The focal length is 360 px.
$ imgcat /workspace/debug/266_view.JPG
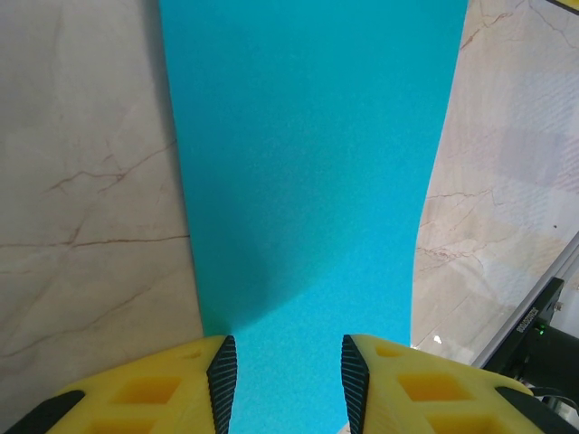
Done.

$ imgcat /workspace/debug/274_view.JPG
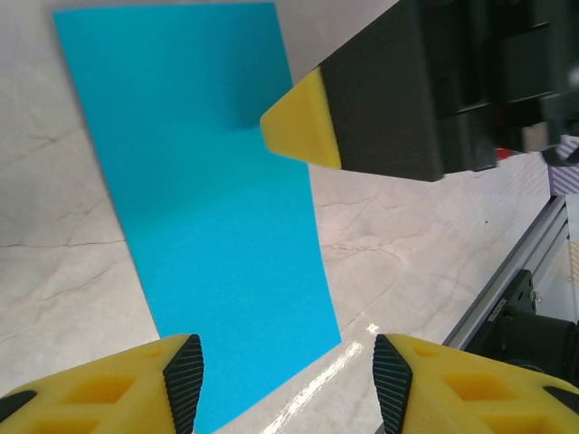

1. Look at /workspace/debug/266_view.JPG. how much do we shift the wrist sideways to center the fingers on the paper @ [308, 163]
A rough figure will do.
Lining my fingers up with the paper @ [308, 163] takes a sideways move of 5 mm to the right.
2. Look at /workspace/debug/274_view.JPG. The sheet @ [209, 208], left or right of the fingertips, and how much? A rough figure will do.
I need to move sideways to line up with the sheet @ [209, 208], and the move is 37 mm to the left.
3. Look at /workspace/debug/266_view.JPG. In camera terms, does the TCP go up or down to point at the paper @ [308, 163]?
In the wrist camera frame, the gripper points at the paper @ [308, 163] by going up.
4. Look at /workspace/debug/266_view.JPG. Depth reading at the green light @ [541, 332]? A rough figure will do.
In camera coordinates, the green light @ [541, 332] has a depth of 352 mm.
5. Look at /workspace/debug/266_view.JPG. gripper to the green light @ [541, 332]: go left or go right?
The side of the gripper that the green light @ [541, 332] is on is the right.
